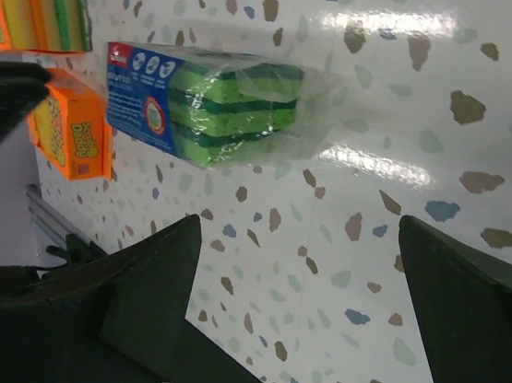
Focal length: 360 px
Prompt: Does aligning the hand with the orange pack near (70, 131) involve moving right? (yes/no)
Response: No.

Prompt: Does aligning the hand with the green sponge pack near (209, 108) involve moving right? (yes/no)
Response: No.

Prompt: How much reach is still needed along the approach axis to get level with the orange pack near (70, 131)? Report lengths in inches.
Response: Around 8.7 in to go.

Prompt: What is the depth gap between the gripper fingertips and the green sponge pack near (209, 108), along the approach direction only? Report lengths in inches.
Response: Close to 2.9 in.

